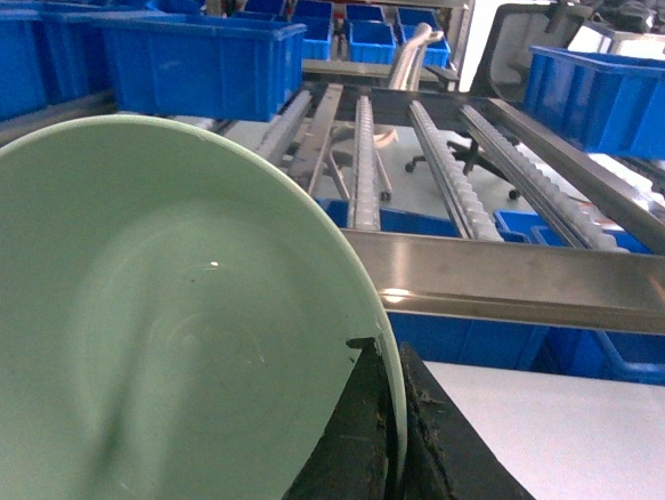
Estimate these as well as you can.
point <167, 266> observed depth (centimetres): 13
point <82, 66> distance from point <115, 493> (centimetres): 101
viewer distance to point <83, 343> (centimetres): 13
point <396, 433> depth from viewpoint (centimetres): 8
viewer distance to point <475, 220> (centimetres): 57
camera depth of point <115, 493> (centimetres): 13
point <225, 263> observed depth (centimetres): 13
